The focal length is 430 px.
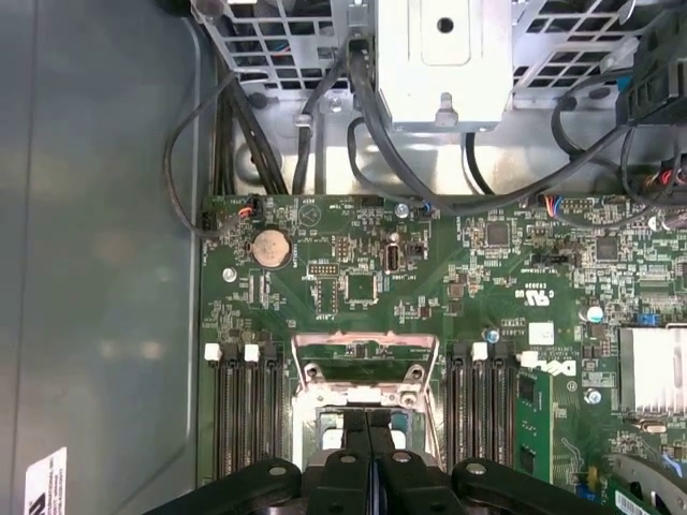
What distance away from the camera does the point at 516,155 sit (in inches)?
9.65

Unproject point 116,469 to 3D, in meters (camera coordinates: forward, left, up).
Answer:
(0.160, 0.085, -0.078)

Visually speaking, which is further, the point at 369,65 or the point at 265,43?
the point at 265,43

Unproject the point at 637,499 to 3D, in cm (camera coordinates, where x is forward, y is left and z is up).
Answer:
(18.0, -12.7, -10.1)

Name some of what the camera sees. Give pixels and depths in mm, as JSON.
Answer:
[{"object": "green motherboard", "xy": [354, 259], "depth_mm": 233}, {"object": "round coin battery", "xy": [271, 250], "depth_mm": 228}]

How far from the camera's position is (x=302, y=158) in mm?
248

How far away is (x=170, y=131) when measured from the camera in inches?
8.00

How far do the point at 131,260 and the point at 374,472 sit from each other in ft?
0.40

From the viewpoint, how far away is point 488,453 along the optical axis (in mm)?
221

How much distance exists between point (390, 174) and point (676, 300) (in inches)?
6.60

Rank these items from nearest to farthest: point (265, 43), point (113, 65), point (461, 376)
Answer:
1. point (113, 65)
2. point (265, 43)
3. point (461, 376)

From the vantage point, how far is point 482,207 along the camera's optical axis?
22.2 cm

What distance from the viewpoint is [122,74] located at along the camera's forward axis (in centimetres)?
16.2

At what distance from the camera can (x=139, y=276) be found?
176 mm

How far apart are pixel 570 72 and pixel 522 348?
0.485 ft

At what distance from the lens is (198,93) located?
0.764ft

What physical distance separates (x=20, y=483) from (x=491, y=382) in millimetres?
197
